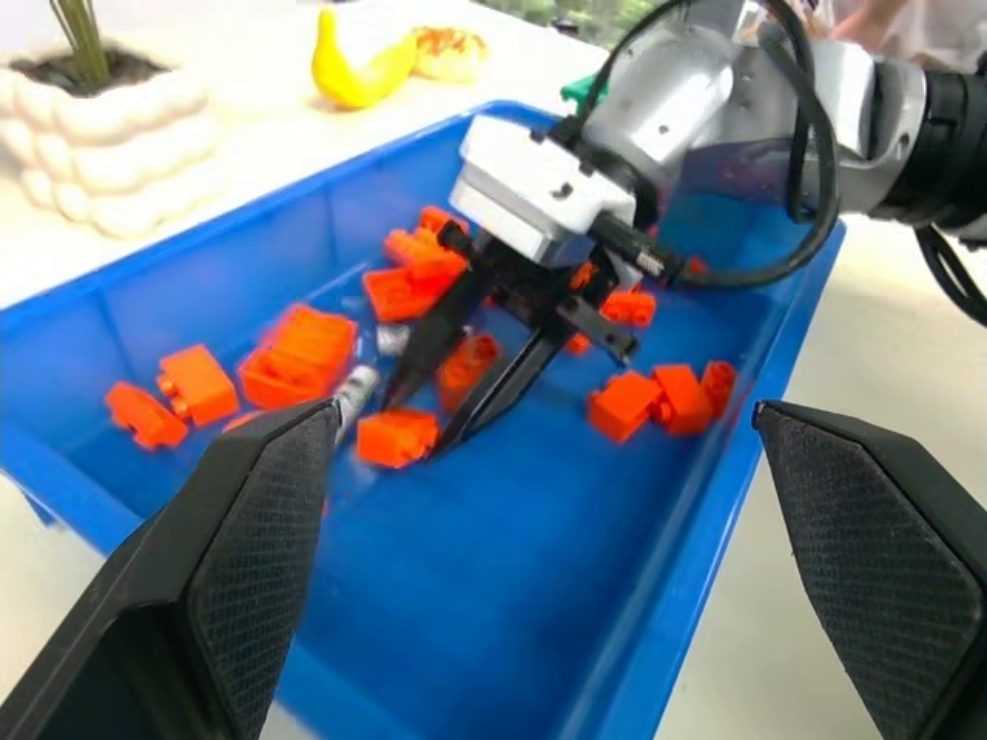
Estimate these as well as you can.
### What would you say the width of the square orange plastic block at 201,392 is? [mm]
23 millimeters.

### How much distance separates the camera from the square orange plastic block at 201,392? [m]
0.239 meters.

